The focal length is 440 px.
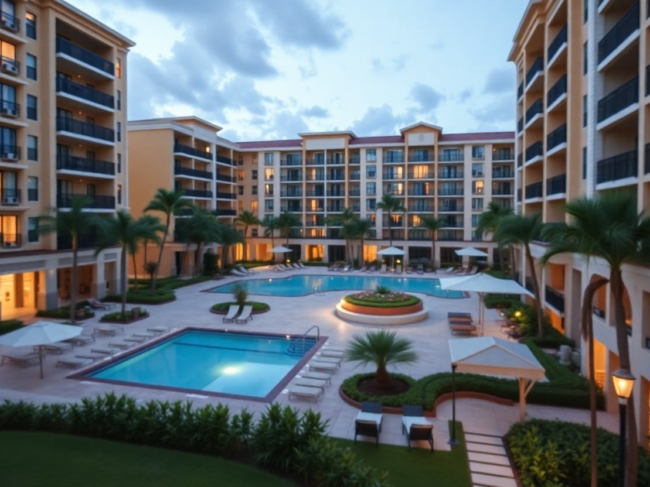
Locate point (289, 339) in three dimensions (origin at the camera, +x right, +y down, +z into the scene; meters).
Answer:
(-1.70, 4.53, 20.71)

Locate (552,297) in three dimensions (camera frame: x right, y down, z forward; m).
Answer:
(10.76, 2.53, 21.06)

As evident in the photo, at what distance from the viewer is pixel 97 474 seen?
27.8ft

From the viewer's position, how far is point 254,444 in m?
9.45

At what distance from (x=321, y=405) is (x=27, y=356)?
11560mm

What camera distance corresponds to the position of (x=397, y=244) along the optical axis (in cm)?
5304

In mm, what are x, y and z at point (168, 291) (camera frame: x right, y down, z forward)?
(-11519, 3513, 32006)

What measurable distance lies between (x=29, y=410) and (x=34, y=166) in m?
19.5

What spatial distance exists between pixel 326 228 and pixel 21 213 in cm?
3561

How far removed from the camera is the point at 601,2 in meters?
15.5

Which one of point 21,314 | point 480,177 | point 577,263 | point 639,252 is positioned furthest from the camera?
point 480,177

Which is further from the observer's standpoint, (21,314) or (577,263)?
(21,314)

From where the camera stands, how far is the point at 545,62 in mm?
23043

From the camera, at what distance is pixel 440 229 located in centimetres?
5287

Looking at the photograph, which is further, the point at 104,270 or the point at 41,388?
the point at 104,270

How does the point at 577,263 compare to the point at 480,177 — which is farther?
the point at 480,177

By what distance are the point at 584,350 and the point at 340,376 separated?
8.53 metres

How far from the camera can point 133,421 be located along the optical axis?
10223 mm

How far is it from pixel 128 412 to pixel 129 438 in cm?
58

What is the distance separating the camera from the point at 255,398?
44.7ft

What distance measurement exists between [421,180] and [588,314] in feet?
152

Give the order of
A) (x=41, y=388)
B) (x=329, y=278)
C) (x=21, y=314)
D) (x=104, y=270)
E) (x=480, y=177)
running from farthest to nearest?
(x=480, y=177) → (x=329, y=278) → (x=104, y=270) → (x=21, y=314) → (x=41, y=388)

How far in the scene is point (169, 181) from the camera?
40954mm
